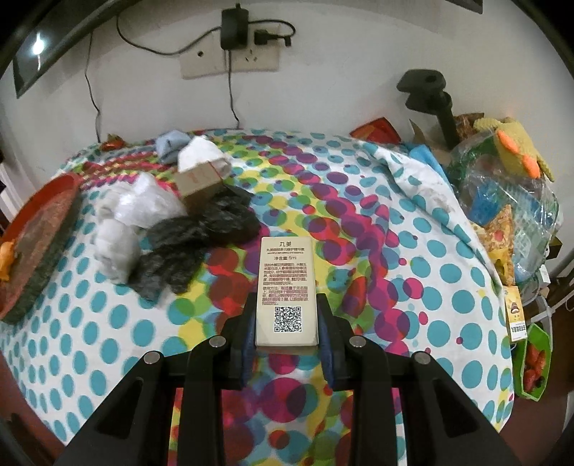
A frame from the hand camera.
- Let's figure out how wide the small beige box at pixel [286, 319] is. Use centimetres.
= 2.8
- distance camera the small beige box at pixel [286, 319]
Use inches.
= 3.8
